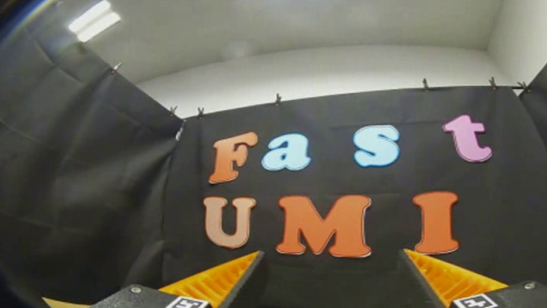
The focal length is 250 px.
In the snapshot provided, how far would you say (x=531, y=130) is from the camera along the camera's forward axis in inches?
25.65

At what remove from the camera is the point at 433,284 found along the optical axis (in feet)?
0.266

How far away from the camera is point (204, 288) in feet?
0.326

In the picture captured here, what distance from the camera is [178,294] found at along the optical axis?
92 millimetres

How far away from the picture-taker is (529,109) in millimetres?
724

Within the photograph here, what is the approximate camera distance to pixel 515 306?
3.6 centimetres

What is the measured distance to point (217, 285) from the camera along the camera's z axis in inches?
4.08

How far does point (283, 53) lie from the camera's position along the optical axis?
8.035 feet

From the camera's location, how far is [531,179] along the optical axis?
593mm
